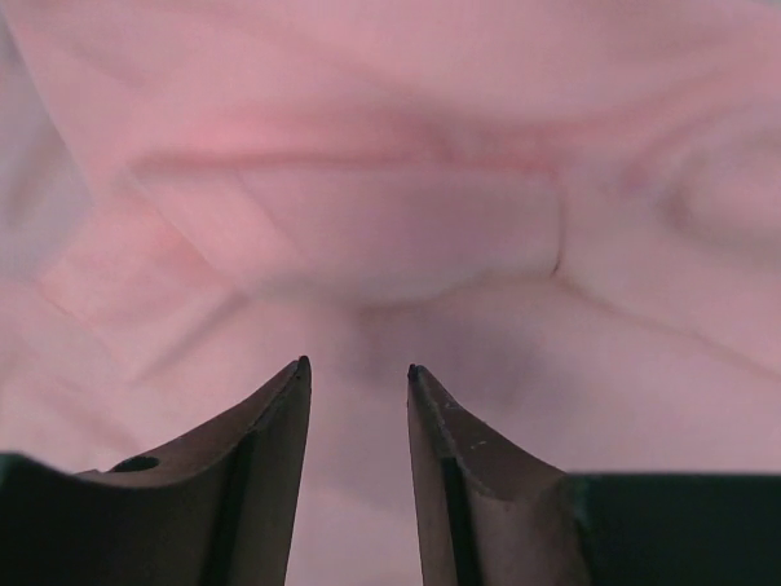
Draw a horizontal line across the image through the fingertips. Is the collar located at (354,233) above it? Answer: Yes.
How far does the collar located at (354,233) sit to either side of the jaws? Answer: Left: 3 mm.
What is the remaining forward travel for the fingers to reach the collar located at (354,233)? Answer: 50 mm.
